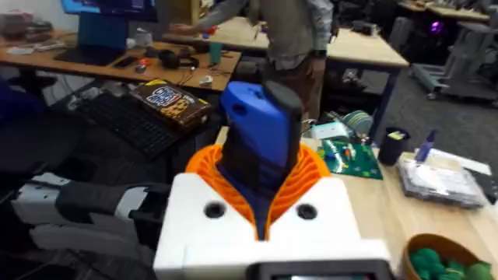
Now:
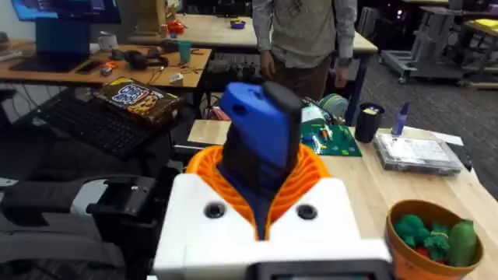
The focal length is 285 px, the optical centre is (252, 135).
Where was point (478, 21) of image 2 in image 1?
out of view
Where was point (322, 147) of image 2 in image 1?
[344, 166]
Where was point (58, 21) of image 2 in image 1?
[100, 16]
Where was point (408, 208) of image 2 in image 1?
[427, 242]
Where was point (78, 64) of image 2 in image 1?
[114, 58]
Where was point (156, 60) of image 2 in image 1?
[187, 60]
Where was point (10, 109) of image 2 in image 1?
[49, 94]
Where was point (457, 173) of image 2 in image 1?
[480, 208]
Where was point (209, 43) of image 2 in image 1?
[239, 45]
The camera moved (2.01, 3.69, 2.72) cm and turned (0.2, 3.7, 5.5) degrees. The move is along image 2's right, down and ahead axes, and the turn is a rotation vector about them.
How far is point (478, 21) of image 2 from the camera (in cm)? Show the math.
Same point in image 1: out of view, so can't triangulate
Depth by eye: about 340.8 cm
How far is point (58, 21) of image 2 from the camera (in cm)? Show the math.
Same point in image 1: (100, 16)
Lens distortion: small
Corrected for the turn = (100, 16) rotated by (-0.2, -3.7, -5.5) degrees = (64, 29)
Disparity in y = 29 - 21 = 8 px, too small to triangulate
Depth by eye: about 160.0 cm
